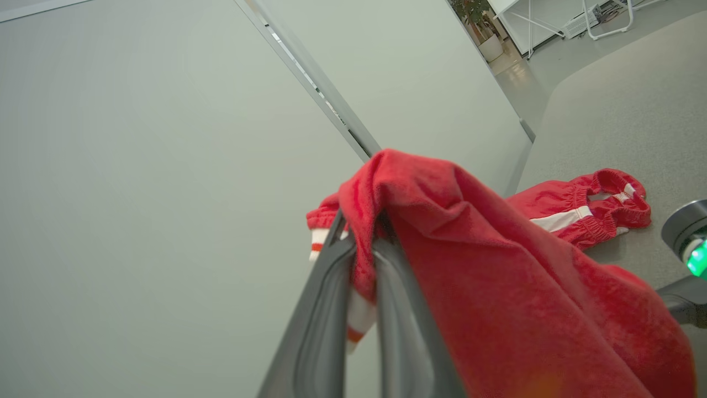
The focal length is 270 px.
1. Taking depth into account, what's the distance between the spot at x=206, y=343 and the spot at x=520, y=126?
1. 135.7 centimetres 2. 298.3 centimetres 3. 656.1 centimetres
1. 135.7 centimetres
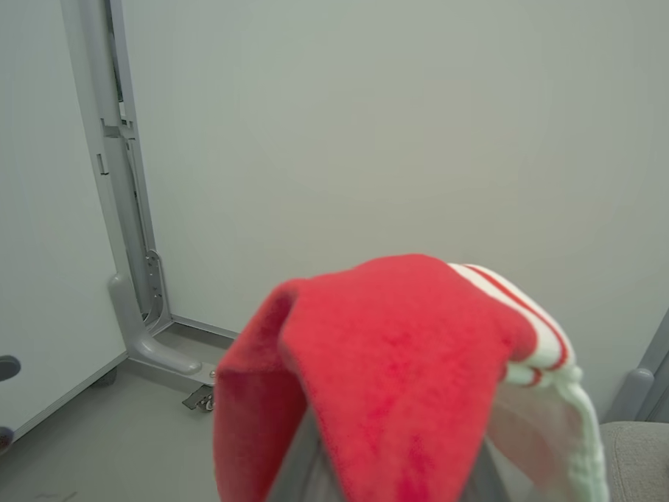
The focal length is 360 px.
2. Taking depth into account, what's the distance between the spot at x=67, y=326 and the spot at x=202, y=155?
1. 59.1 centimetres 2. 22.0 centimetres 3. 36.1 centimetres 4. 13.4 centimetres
3. 36.1 centimetres
